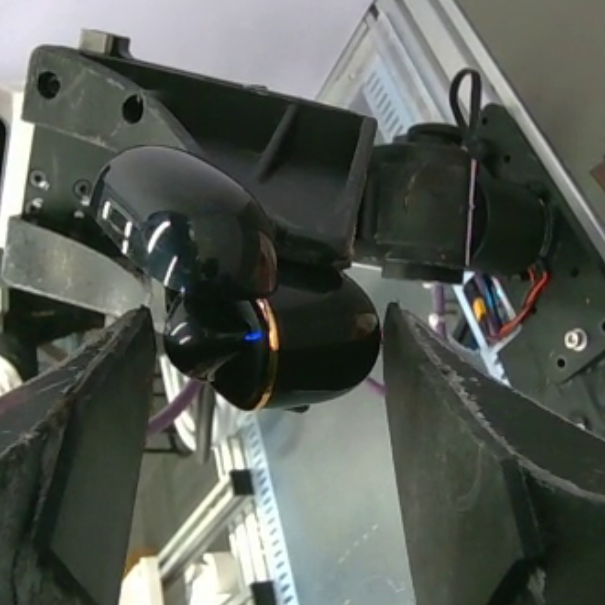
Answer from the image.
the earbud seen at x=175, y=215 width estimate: 0.020 metres
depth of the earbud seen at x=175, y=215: 0.111 metres
